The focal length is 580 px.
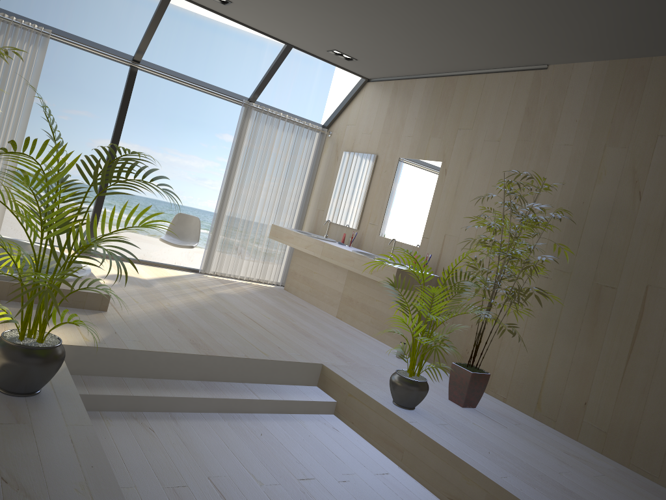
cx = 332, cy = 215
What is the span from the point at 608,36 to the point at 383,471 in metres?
3.21

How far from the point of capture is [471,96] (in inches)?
216

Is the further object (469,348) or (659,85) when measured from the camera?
(469,348)

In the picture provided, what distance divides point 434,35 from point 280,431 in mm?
3338

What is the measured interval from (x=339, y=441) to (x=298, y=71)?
14857 mm

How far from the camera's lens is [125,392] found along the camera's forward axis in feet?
10.6

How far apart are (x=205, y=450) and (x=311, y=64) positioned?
50.7 feet

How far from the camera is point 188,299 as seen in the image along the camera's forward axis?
5.24 m

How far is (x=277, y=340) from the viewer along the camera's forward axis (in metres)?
4.61

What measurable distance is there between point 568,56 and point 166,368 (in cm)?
376

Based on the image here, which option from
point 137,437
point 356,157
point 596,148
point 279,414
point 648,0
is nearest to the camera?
point 137,437

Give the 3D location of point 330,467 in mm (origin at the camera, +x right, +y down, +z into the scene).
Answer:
(-16, 1394, 3191)

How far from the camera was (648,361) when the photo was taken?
371 cm

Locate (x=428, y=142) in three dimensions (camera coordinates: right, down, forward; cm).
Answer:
(97, -74, 584)

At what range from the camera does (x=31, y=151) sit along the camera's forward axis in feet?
7.37

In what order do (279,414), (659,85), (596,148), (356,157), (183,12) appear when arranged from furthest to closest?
(183,12), (356,157), (596,148), (659,85), (279,414)

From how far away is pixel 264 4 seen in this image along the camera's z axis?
17.0 feet

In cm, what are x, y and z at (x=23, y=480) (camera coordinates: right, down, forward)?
(-102, 87, 189)

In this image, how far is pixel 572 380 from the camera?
4102 mm

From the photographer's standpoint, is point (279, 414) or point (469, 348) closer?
point (279, 414)

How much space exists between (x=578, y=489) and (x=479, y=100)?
3440 millimetres

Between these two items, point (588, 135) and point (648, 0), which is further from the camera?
point (588, 135)

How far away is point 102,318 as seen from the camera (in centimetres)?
396
